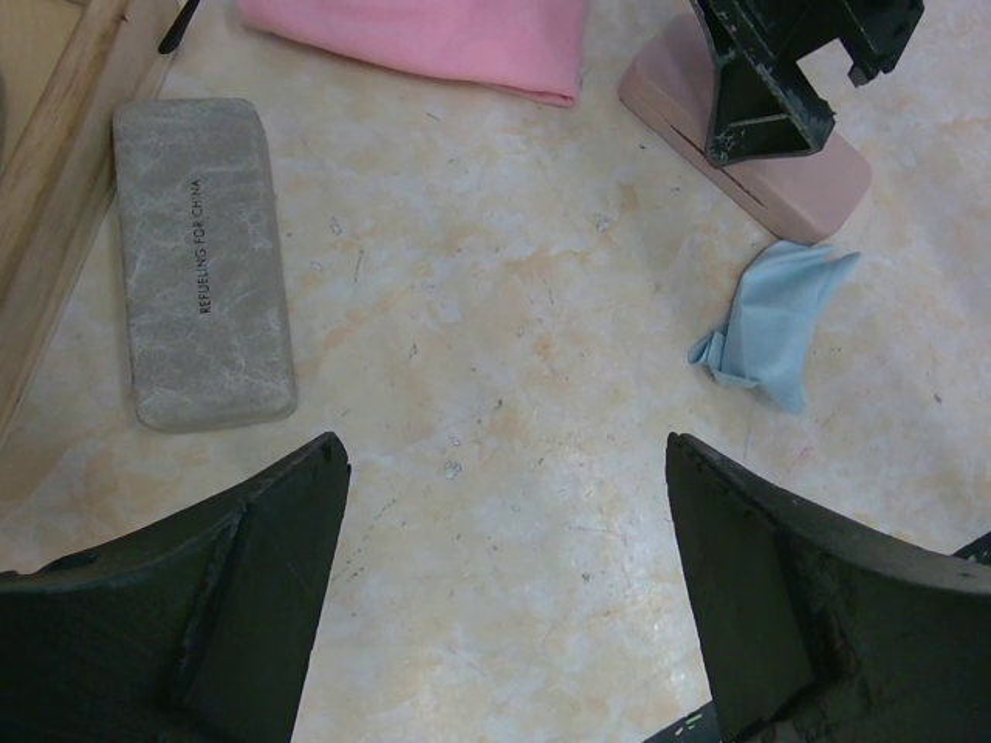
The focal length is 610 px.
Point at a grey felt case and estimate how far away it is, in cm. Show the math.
Pixel: (208, 318)
Endpoints: (187, 101), (218, 427)
Span in pixels = sqrt((218 - 187)^2 + (427 - 101)^2) = 327 px
Physical span: about 16.0 cm
Depth = focal length * physical span / span in pixels = 610 * 16.0 / 327 = 29.8 cm
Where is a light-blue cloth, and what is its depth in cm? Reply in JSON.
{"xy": [785, 287], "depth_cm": 36.9}
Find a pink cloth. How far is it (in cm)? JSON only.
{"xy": [517, 47], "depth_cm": 35.4}
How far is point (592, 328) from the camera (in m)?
0.35
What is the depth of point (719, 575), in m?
0.11
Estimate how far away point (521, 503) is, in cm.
31.7
